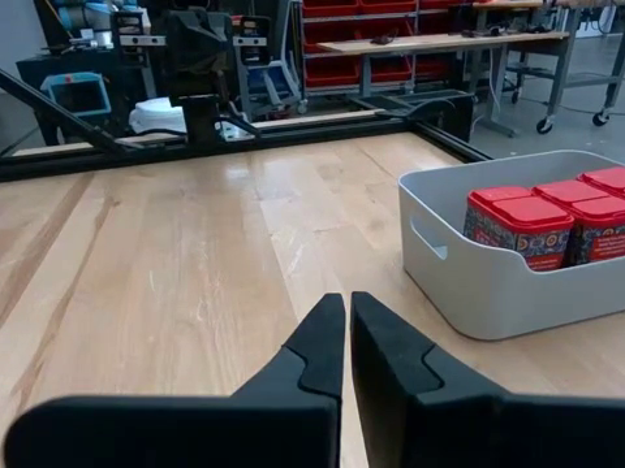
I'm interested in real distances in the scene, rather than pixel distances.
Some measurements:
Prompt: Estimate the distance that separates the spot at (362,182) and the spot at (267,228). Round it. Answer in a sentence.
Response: The distance of the spot at (362,182) from the spot at (267,228) is about 16 cm.

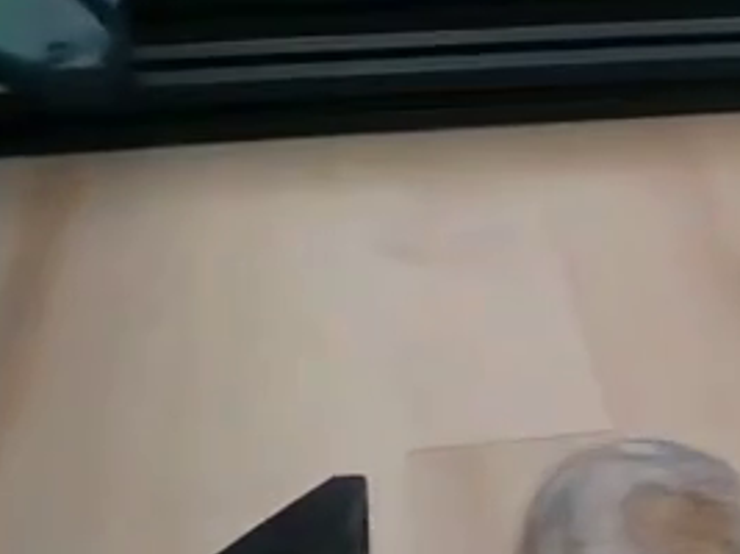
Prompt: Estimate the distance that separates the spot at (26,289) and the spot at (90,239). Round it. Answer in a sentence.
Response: The distance of the spot at (26,289) from the spot at (90,239) is about 2 cm.

